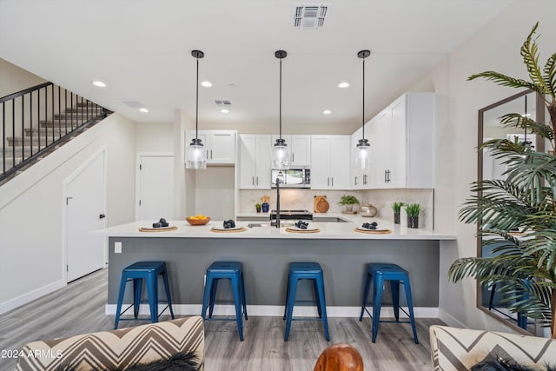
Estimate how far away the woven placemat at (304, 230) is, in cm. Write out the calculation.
Edge pixels: (285, 230), (320, 231)
True size: about 35.9 cm
Size in the image = sqrt((320 - 285)^2 + (231 - 230)^2) = 35 px
Focal length: about 260 px
Depth = focal length * true size / size in the image = 260 * 35.9 / 35 = 266.7 cm
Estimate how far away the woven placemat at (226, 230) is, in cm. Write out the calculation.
Edge pixels: (210, 230), (246, 229)
True size: about 38.0 cm
Size in the image = sqrt((246 - 210)^2 + (230 - 229)^2) = 36 px
Depth = focal length * true size / size in the image = 260 * 38.0 / 36 = 274.4 cm
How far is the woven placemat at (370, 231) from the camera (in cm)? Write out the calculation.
Edge pixels: (354, 230), (391, 232)
True size: about 38.8 cm
Size in the image = sqrt((391 - 354)^2 + (232 - 230)^2) = 37 px
Depth = focal length * true size / size in the image = 260 * 38.8 / 37 = 272.6 cm
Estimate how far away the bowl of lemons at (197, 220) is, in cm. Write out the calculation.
Edge pixels: (186, 221), (210, 219)
True size: about 28.8 cm
Size in the image = sqrt((210 - 186)^2 + (221 - 219)^2) = 24 px
Depth = focal length * true size / size in the image = 260 * 28.8 / 24 = 312.0 cm
